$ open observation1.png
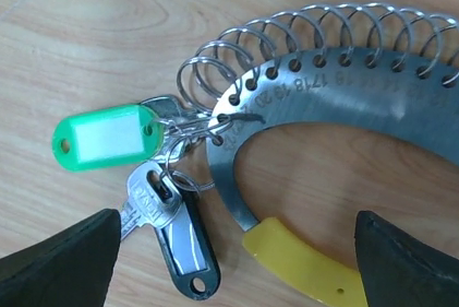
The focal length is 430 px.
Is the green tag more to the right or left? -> Left
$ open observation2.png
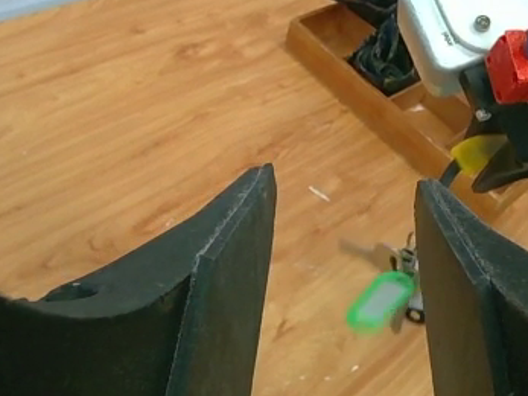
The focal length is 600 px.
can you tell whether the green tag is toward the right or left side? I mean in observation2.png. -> Right
